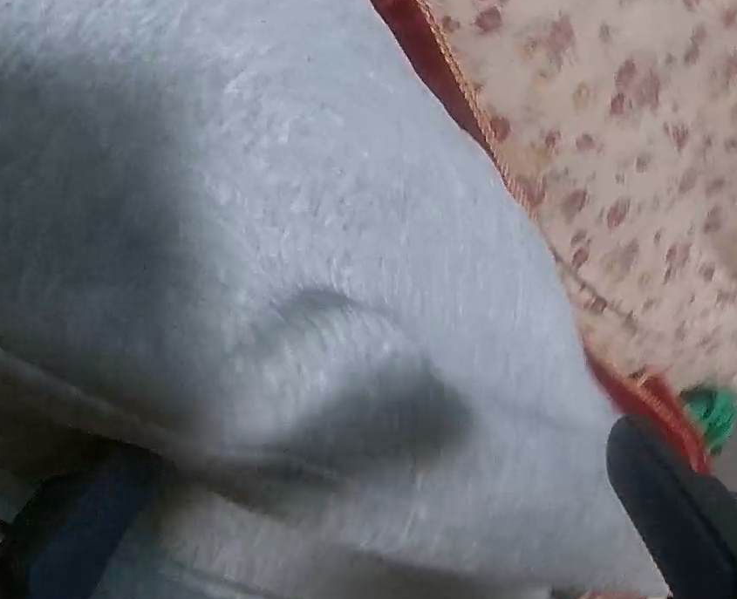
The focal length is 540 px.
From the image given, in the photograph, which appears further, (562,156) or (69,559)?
(562,156)

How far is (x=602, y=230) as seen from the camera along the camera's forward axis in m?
0.496

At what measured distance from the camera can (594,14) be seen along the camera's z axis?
35.9cm

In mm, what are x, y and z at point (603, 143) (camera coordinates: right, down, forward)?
(213, -139, 436)

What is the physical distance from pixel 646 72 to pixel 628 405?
0.402 m

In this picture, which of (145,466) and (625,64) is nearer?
(145,466)

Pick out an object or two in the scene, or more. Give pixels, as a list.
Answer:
- grey pants (58,42)

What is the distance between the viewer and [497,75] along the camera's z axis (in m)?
0.378

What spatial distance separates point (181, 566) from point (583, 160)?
447mm

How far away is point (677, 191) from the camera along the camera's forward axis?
507 mm

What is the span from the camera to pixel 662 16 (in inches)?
14.48

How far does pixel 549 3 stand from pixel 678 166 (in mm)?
250

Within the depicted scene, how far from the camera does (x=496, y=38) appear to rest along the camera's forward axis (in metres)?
0.359

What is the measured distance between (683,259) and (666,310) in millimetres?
70

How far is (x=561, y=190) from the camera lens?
0.455 meters

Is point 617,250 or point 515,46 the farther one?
point 617,250

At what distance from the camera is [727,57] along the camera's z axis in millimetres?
399

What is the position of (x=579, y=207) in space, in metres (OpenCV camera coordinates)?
(0.198, -0.085, 0.471)
